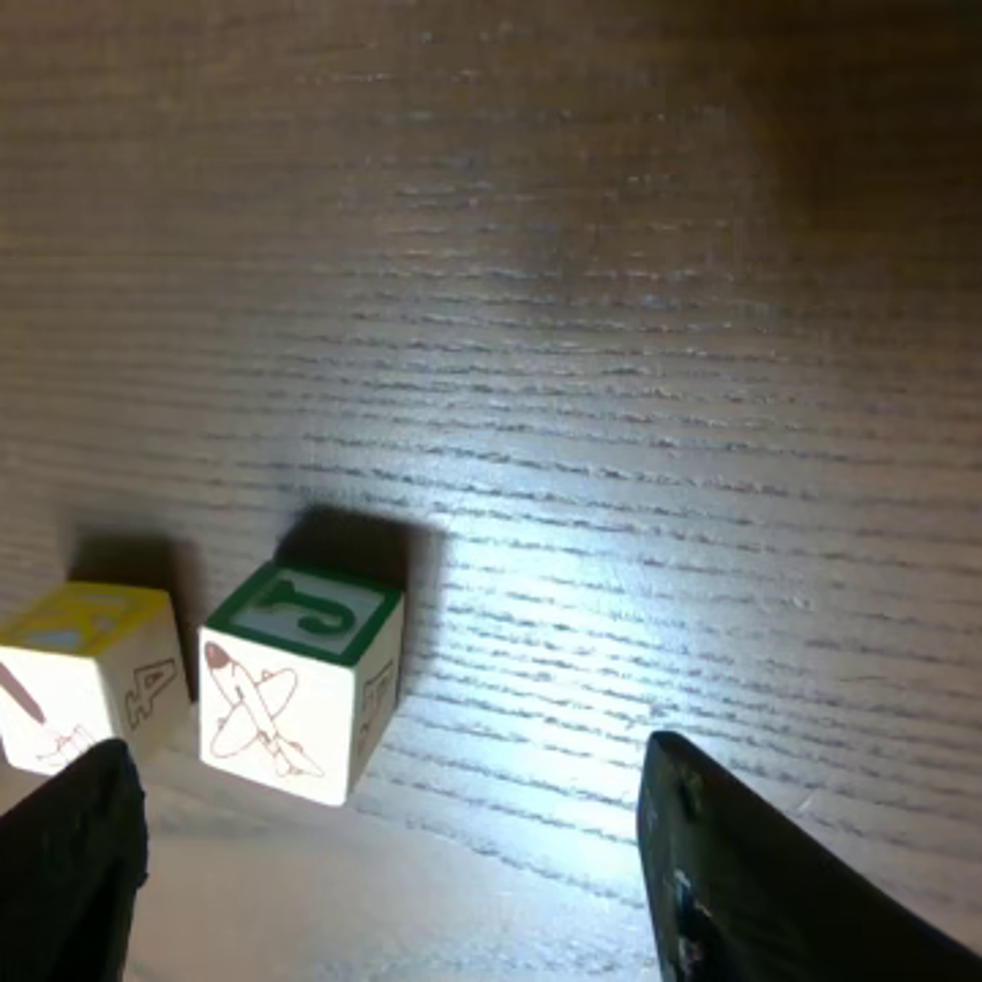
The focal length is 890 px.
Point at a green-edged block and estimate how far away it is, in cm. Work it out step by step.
Location: (312, 612)
Opposite edges: (238, 592), (378, 629)
Size in pixels = √((378 − 238)² + (629 − 592)²) = 145 px
Actual size ≈ 2.8 cm
Distance from the camera = focal length × actual size ÷ size in pixels = 890 × 2.8 ÷ 145 = 17.2 cm
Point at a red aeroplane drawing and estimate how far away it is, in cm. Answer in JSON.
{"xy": [257, 699], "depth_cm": 15.5}
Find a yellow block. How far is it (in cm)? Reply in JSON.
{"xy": [88, 615], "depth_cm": 18.4}
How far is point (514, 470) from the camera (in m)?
0.155
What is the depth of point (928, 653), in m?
0.141
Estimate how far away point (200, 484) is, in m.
0.180
